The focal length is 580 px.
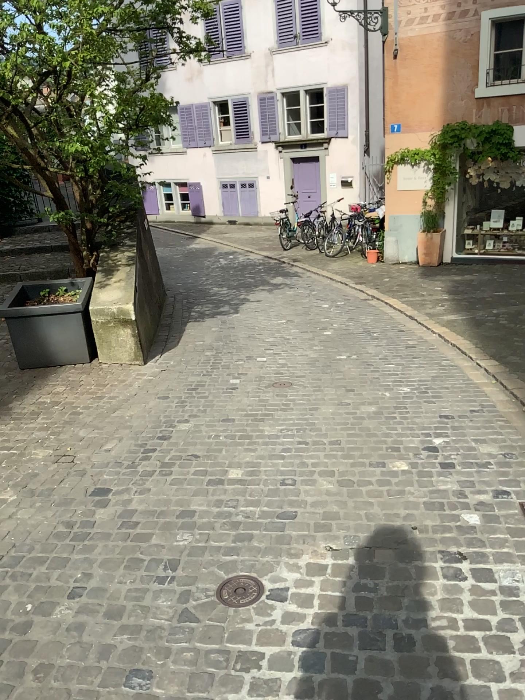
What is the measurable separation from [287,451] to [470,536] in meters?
1.25

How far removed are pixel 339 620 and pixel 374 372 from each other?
2.96 m

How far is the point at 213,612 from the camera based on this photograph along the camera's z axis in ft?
7.13

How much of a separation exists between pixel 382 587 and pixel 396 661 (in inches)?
14.2

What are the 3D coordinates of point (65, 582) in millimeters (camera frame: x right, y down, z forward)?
(-810, 993, 2404)

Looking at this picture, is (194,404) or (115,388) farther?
(115,388)

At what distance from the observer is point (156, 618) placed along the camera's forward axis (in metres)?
2.17

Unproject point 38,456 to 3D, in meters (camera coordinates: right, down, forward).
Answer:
(-1.39, 0.71, 3.62)

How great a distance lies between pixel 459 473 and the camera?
3.06 metres

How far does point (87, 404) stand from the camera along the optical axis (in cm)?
448

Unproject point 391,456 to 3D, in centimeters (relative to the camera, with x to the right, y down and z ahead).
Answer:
(74, 65, 331)

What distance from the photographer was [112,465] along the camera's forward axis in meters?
3.44

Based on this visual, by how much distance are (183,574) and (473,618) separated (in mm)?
1129

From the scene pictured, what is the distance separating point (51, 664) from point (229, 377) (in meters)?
3.10

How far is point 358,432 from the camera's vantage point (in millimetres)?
3691

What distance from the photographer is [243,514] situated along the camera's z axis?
9.28ft

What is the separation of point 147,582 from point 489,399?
2748 mm

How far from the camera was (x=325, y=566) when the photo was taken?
2.39m

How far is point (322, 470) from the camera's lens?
3.21 metres
